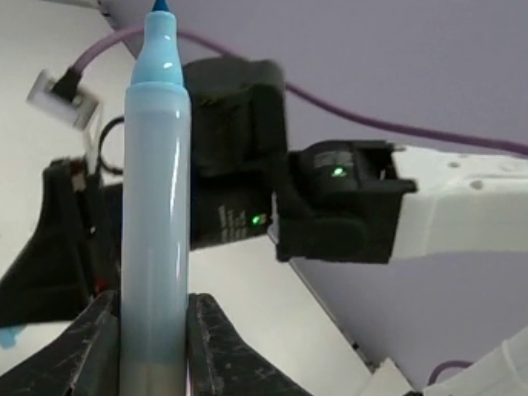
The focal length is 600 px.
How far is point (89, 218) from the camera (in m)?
0.374
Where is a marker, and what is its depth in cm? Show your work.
Pixel: (155, 105)
Edge pixels: (123, 224), (187, 225)
Size in the image = sqrt((187 - 123)^2 + (225 - 224)^2) = 64 px
Physical size: about 1.4 cm
Distance = focal length * physical size / size in the image = 600 * 1.4 / 64 = 13.1 cm
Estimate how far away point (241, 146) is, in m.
0.354
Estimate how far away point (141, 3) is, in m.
0.992
